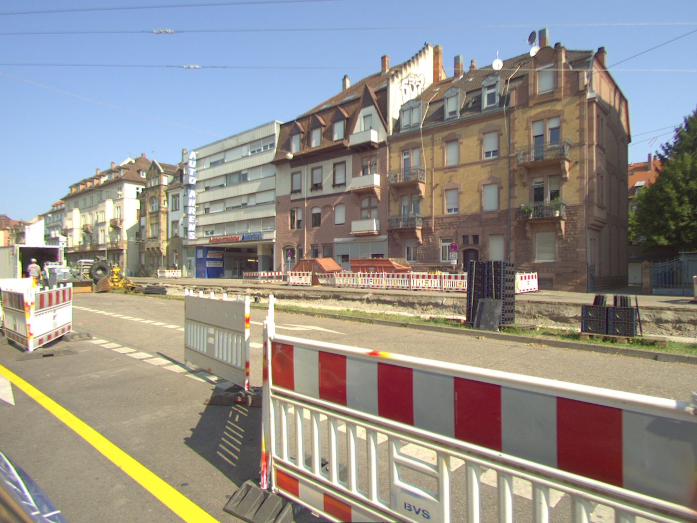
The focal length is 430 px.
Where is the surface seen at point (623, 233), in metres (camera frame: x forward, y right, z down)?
(32.69, 21.05, -2.07)

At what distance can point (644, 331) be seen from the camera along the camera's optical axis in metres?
6.72

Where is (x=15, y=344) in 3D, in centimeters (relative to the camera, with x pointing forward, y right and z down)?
(889, -665, 161)

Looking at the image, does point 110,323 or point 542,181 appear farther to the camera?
point 542,181

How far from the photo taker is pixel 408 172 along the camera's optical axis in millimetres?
33467

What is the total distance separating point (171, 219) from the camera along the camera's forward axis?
2375 inches

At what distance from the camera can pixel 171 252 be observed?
6025 centimetres

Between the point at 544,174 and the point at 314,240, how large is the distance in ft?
69.5

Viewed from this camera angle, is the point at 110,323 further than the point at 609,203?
No

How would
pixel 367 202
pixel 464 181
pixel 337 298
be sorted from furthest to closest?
pixel 367 202 → pixel 464 181 → pixel 337 298

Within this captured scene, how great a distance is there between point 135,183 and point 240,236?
115 feet

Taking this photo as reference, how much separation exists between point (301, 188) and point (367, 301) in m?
23.6

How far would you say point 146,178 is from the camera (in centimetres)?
6383

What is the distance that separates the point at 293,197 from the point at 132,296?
24014 millimetres

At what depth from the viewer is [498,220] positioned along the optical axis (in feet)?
93.5

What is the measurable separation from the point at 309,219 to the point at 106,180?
56.6m

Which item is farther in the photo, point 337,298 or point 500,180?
point 500,180

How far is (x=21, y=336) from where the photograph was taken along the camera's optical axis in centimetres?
734

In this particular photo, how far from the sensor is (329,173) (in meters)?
39.5

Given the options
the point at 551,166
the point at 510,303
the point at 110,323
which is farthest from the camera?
the point at 551,166

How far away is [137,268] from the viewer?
241 ft

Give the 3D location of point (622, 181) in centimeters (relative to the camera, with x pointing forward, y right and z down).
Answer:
(3282, 2108, -600)

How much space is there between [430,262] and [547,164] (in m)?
10.3
